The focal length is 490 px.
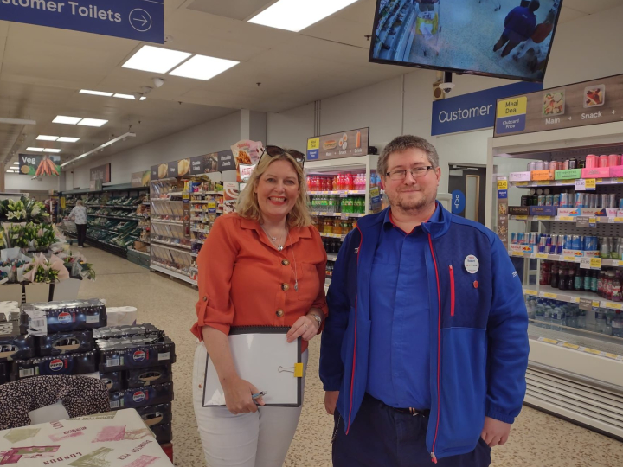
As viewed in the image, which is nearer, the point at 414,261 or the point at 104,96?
the point at 414,261

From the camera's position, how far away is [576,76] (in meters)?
5.12

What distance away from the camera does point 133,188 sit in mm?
14596

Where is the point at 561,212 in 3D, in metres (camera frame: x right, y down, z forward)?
(1.96, -0.17, 3.92)

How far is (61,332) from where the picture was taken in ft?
9.02

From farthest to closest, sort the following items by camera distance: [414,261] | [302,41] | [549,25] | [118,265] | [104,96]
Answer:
[118,265] > [104,96] > [302,41] > [549,25] > [414,261]

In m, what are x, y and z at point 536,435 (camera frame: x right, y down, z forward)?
(1.63, 1.46, 3.60)

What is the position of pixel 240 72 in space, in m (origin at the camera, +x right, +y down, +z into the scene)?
(-1.04, -2.38, 7.27)

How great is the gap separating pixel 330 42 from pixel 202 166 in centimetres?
483

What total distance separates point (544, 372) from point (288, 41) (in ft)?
14.7

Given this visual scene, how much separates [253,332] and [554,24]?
2.86 meters

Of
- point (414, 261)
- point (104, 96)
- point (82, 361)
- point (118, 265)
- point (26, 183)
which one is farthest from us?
point (26, 183)

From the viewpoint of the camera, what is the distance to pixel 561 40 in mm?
5262

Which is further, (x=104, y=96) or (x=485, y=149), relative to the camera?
(x=104, y=96)

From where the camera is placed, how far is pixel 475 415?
5.47 ft

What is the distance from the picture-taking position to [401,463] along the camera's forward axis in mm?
1724

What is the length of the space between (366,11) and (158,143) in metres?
11.9

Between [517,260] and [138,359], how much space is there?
3.21 metres

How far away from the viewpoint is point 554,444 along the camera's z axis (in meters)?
3.46

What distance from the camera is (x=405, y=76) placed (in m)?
7.15

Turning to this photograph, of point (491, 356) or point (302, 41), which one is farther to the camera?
point (302, 41)

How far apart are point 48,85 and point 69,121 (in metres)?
4.65

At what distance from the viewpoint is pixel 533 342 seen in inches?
156
